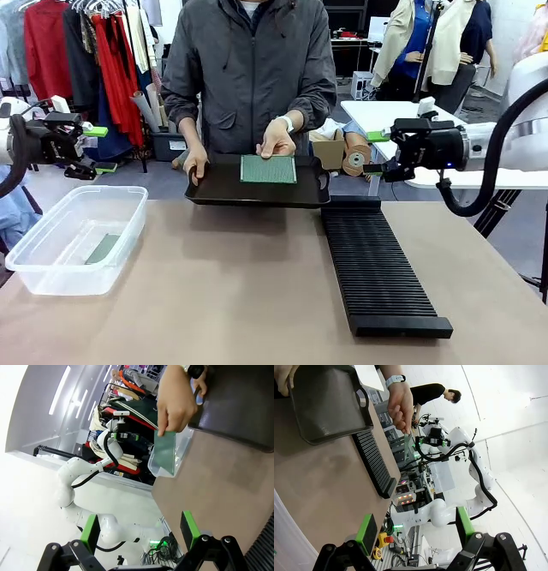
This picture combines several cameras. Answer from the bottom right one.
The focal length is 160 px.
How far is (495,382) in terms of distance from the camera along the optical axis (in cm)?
325.8

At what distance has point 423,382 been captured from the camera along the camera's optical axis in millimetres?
3581

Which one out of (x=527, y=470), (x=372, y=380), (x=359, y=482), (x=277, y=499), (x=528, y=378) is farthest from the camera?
(x=527, y=470)

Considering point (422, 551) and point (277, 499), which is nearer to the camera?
point (277, 499)

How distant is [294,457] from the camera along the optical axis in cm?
31.6

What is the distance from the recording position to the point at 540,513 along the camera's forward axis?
8.007ft

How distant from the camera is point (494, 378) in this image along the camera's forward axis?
3.216 m

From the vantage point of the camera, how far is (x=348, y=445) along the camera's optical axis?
1.913 feet

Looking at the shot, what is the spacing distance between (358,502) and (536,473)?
16.128ft

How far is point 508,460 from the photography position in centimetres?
423.0

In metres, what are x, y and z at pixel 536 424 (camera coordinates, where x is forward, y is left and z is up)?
(3.527, -3.904, 1.419)

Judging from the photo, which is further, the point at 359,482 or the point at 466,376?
the point at 466,376

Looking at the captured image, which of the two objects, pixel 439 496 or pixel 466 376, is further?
pixel 466 376

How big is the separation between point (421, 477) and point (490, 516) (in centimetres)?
198.6

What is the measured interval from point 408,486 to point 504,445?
328.8 cm

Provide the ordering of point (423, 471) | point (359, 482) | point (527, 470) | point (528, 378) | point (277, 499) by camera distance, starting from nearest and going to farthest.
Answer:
point (277, 499)
point (359, 482)
point (423, 471)
point (528, 378)
point (527, 470)

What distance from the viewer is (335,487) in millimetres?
447

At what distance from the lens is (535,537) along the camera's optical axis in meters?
2.066

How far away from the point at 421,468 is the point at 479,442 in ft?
8.033

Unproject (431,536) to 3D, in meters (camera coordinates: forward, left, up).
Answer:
(3.582, -0.518, -1.643)

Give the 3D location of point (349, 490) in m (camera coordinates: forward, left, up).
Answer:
(0.513, 0.216, -0.069)

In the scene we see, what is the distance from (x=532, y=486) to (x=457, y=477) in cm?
227.6

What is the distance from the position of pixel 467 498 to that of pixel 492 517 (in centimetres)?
105.9
